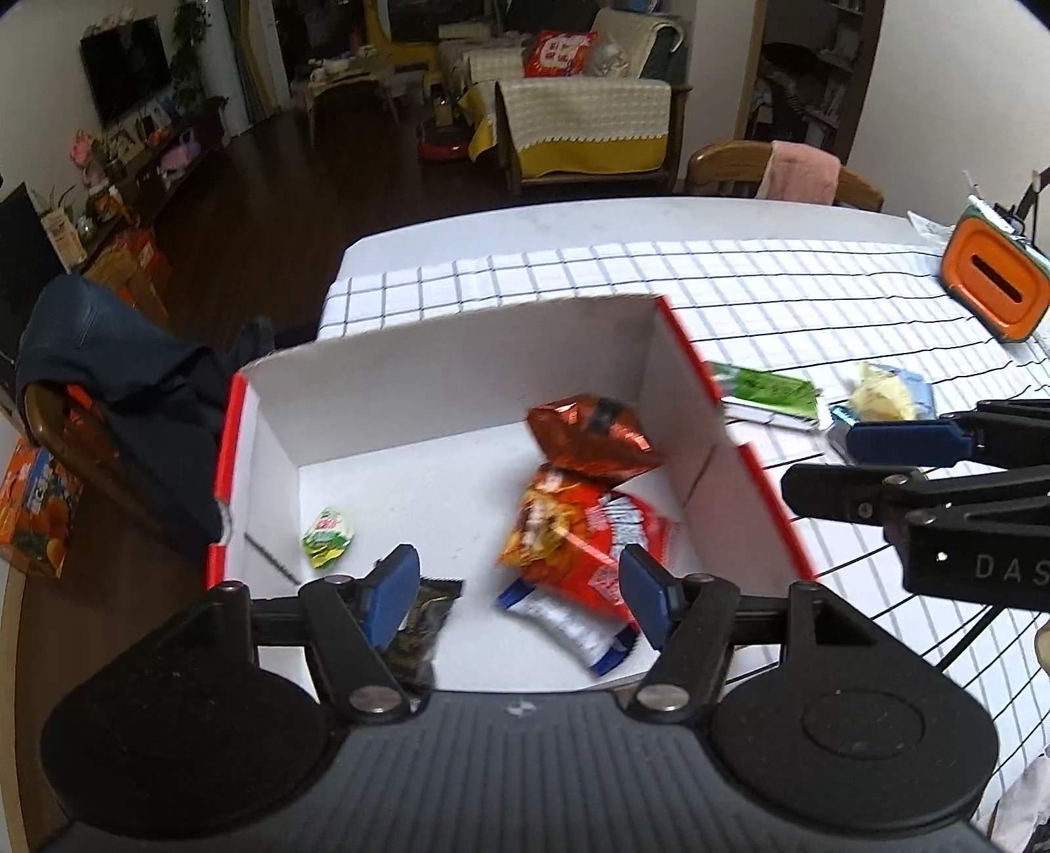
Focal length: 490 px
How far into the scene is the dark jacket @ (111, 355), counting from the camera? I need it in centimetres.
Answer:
52.2
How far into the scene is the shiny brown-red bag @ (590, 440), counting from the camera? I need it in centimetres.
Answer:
28.4
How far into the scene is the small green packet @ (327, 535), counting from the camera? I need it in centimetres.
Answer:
30.3
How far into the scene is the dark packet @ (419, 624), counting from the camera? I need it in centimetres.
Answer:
26.2
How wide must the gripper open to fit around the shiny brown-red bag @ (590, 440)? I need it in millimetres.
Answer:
60
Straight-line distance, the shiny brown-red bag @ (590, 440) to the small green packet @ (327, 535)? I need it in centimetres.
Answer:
18.0
